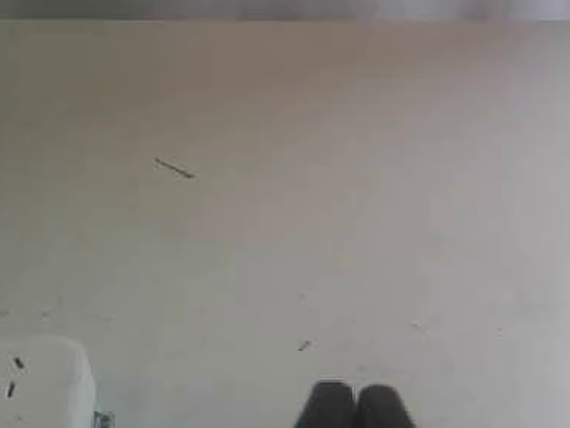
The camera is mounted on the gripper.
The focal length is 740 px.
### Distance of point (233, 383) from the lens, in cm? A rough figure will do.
33 cm.

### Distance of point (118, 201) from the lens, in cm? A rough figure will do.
45 cm.

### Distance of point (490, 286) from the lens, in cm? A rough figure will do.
37 cm.

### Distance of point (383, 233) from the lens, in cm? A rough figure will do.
42 cm.

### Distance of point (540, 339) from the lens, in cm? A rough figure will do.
34 cm.

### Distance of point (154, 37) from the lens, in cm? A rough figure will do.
68 cm.

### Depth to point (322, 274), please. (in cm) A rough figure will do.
39 cm.

